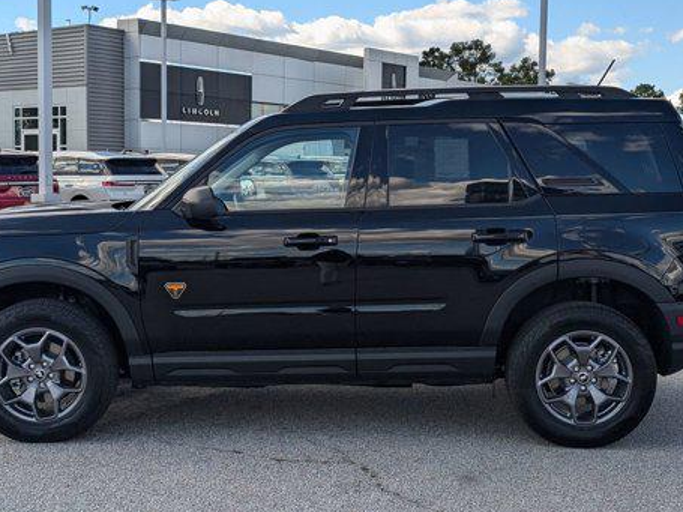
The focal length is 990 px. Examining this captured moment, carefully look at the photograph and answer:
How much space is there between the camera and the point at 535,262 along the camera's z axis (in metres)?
5.20

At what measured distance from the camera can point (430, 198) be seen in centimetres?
525

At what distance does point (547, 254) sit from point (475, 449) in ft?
3.58

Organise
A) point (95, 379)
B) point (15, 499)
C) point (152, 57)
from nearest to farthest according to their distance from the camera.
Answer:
point (15, 499), point (95, 379), point (152, 57)

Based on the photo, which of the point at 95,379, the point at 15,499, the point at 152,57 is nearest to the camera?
the point at 15,499

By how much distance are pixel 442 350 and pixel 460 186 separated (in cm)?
88

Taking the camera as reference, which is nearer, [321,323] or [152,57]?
[321,323]

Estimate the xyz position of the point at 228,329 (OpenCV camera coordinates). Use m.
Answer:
(-0.59, 0.39, 5.17)

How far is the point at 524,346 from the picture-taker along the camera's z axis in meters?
5.17

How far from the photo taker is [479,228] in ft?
17.0

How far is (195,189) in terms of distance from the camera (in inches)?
200

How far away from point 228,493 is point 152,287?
48.4 inches

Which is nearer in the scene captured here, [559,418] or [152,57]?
[559,418]

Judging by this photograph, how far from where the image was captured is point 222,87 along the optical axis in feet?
152

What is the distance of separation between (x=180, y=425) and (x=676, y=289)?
2832 millimetres

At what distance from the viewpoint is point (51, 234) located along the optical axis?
521cm

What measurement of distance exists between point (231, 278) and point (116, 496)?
127 centimetres

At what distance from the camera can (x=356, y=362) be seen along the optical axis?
5212mm

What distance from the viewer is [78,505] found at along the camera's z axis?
434cm

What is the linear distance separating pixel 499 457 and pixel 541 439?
383 millimetres

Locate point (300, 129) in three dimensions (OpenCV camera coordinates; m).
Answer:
(-0.22, -0.68, 5.35)

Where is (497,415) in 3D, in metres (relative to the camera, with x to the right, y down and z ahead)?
(0.93, 0.95, 5.91)
